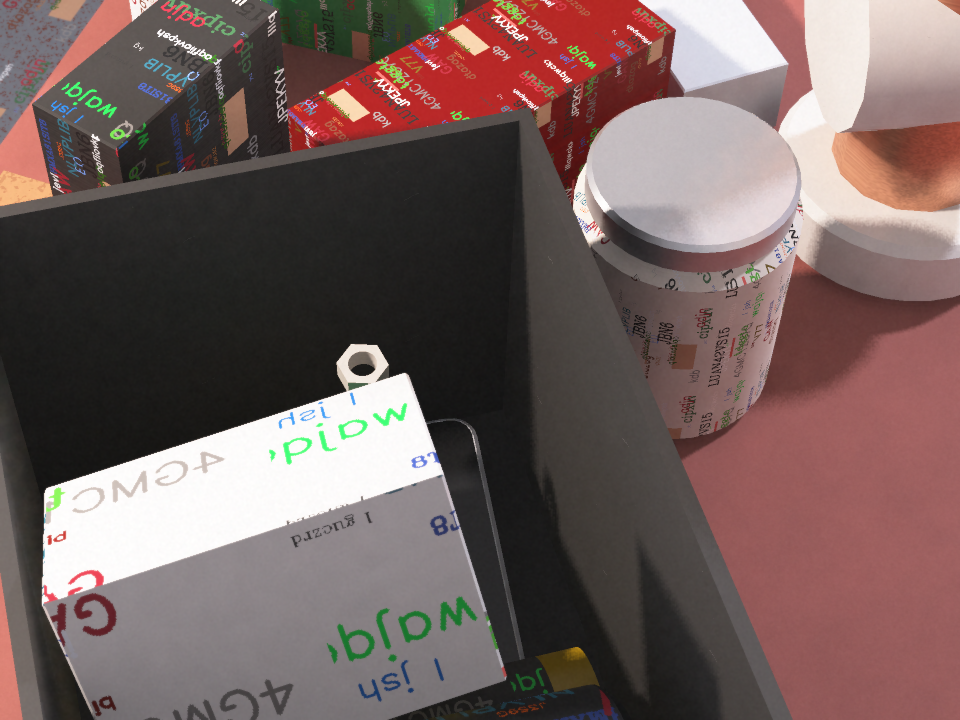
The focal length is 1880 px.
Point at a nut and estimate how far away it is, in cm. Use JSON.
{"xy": [361, 357], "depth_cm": 67.1}
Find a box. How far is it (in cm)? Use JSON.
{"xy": [271, 572], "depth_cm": 51.3}
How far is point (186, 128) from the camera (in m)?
0.653
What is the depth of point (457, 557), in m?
0.522
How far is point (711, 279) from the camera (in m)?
0.695
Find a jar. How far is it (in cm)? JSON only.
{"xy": [694, 249], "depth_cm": 68.3}
